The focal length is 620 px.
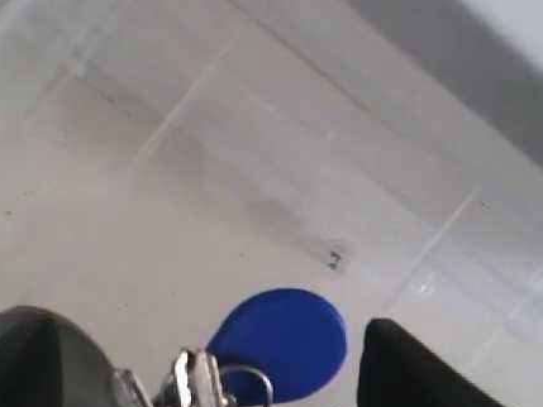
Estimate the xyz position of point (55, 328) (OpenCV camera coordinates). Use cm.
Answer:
(-3.9, 2.3, 11.1)

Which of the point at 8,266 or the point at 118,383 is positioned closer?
the point at 118,383

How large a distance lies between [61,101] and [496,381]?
0.258 m

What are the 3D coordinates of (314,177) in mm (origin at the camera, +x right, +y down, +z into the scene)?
(21, -13, 305)

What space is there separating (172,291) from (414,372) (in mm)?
203

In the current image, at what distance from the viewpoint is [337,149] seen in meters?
0.305

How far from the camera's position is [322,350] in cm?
13.1

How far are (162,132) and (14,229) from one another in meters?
0.079

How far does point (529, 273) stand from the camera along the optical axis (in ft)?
1.102

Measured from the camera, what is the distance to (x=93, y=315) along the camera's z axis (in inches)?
10.95

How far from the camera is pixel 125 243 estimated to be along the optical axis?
11.08 inches

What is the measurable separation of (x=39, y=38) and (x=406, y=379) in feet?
0.762

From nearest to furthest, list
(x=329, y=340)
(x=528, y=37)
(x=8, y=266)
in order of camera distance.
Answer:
(x=528, y=37)
(x=329, y=340)
(x=8, y=266)

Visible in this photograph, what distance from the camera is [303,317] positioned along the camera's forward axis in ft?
0.423

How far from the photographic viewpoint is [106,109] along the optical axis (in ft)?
0.908

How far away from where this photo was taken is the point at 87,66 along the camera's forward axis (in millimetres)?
274

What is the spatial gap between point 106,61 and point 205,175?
68mm

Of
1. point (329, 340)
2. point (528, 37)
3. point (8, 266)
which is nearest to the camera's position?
point (528, 37)

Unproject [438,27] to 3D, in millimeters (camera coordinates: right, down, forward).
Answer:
(20, -21, 76)

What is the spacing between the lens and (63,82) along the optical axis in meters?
0.271

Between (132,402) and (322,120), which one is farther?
(322,120)

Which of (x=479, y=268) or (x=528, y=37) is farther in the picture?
(x=479, y=268)

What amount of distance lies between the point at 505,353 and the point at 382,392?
0.844 feet
